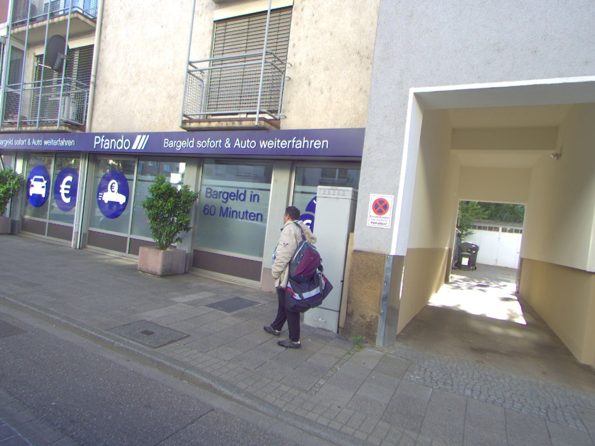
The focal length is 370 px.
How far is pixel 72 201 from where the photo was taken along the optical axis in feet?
32.4

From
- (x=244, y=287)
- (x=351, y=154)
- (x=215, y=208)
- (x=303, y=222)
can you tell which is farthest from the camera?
(x=215, y=208)

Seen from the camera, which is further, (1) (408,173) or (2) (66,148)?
(2) (66,148)

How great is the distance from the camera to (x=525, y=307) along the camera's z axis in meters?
9.69

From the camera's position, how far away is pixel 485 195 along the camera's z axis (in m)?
13.4

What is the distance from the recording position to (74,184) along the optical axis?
388 inches

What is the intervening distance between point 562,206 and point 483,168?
6.58 metres

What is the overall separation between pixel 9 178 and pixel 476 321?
1267 centimetres

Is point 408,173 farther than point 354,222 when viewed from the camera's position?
No

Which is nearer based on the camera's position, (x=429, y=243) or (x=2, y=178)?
(x=429, y=243)

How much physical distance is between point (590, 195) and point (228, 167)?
281 inches

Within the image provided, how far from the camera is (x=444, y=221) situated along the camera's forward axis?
33.2ft

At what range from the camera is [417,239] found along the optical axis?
5928 mm

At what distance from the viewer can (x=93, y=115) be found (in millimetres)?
9506

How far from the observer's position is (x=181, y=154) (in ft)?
24.5

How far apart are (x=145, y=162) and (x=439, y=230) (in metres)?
7.91

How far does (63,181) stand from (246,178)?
514 cm

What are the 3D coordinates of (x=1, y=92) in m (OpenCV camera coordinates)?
(-8.66, -3.67, 10.51)

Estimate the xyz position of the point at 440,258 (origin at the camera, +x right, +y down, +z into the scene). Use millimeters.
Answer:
(3811, 919, 9959)

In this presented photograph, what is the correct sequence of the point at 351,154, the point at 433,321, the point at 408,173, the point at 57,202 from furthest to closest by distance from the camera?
the point at 57,202, the point at 433,321, the point at 351,154, the point at 408,173

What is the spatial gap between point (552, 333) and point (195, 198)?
714 centimetres

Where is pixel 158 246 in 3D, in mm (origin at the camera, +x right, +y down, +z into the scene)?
(-2826, 463, 7338)

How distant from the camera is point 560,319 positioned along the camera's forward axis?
21.8 ft
